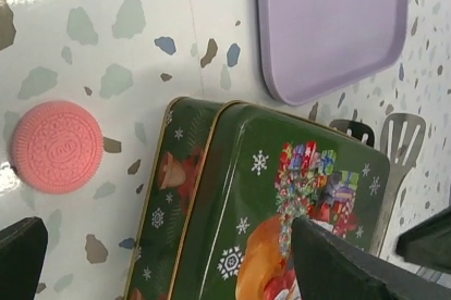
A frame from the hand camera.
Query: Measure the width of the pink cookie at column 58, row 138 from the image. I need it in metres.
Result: I'd put it at 0.044 metres.
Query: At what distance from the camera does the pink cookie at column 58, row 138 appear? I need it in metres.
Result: I'd estimate 0.203 metres.
